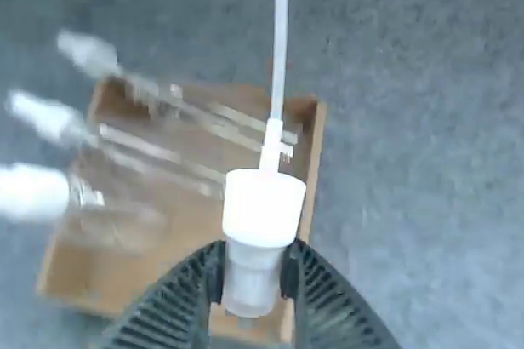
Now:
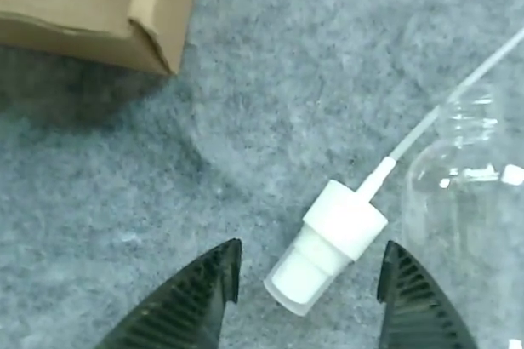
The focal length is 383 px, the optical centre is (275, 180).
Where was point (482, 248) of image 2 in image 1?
out of view
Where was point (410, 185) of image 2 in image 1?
out of view
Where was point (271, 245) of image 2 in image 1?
out of view
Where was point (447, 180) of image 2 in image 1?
out of view
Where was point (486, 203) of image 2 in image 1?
out of view
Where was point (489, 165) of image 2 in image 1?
out of view
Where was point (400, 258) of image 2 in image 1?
on the gripper
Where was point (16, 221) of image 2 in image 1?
out of view
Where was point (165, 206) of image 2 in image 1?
out of view
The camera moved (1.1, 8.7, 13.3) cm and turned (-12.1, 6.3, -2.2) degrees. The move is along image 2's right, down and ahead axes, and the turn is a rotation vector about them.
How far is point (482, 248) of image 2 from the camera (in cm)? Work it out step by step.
Match in image 1: out of view, so can't triangulate
Depth ≈ 13.2 cm
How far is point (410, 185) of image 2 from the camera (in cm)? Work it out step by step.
Match in image 1: out of view, so can't triangulate
Depth ≈ 13.3 cm
